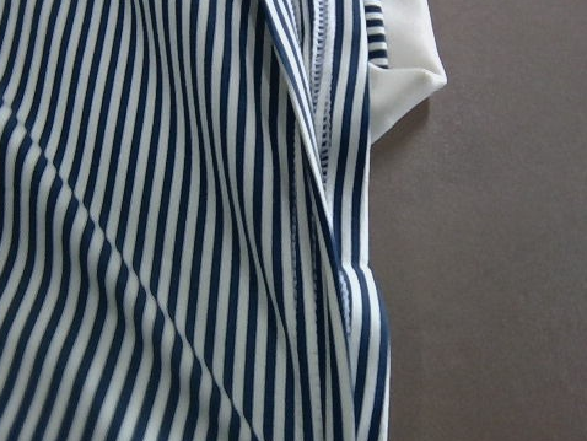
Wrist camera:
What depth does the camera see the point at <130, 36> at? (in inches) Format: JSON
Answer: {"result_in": 8.1}
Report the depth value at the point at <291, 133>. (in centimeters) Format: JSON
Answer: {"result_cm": 18.3}
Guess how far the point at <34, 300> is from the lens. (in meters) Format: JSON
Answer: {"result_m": 0.172}
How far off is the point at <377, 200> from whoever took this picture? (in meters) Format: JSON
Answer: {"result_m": 0.197}
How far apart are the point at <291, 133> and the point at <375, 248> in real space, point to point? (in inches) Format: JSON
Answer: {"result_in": 1.9}
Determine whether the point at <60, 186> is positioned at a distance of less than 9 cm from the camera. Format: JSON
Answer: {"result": false}
